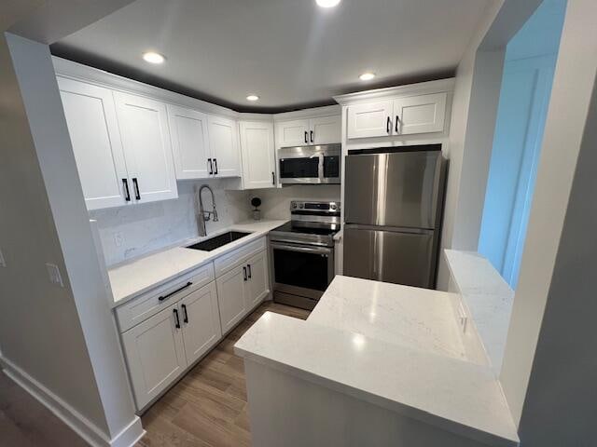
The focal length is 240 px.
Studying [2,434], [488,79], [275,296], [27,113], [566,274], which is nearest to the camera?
[566,274]

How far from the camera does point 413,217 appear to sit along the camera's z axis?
2021mm

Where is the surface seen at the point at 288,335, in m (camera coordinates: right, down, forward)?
(-0.03, 0.39, 0.84)

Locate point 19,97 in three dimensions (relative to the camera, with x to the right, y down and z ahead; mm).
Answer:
(-1160, -525, 1008)

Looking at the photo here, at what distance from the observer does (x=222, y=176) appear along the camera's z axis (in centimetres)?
257

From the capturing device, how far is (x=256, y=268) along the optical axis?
2.72m

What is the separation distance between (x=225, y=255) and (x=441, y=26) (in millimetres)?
2199

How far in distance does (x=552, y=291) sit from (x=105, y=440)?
2176 mm

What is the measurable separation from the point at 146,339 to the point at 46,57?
1.58 meters

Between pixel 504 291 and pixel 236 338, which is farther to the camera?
pixel 236 338

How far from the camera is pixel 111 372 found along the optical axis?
1.37 m

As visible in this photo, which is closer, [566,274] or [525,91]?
[566,274]

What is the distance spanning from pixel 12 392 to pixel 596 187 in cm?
330

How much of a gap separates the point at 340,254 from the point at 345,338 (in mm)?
1745

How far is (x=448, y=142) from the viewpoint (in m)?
2.00

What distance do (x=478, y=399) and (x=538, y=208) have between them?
18.6 inches

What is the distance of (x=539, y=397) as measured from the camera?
1.61 ft

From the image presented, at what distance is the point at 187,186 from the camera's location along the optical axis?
2.54 m

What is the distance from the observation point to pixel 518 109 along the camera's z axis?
186cm

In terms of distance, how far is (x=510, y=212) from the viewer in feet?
6.47

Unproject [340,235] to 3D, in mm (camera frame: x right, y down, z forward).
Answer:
(440, 121, 2516)

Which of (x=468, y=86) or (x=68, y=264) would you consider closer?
(x=68, y=264)

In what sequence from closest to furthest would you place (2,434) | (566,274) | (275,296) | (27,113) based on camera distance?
(566,274) → (27,113) → (2,434) → (275,296)
